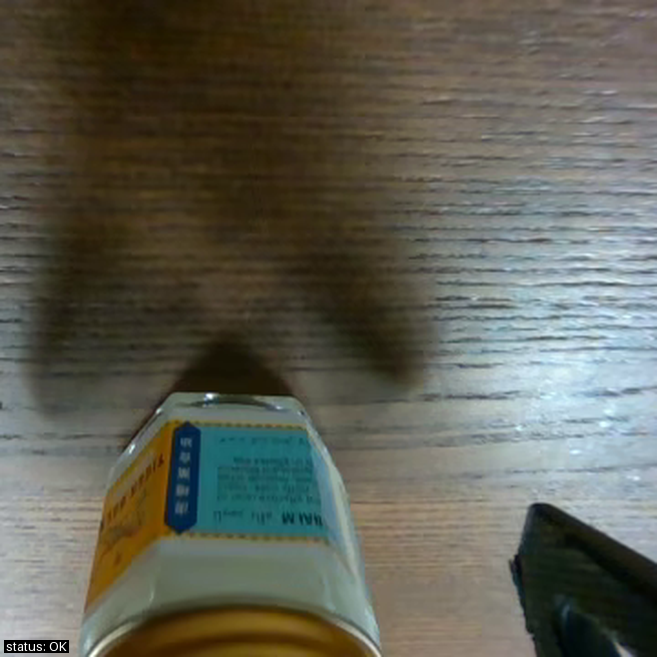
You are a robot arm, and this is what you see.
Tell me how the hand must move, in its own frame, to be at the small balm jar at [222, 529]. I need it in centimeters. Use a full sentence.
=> The three-part move needed to put the fingertips on the small balm jar at [222, 529] is 0.3 cm to the left, 1.3 cm up and 1.1 cm back.
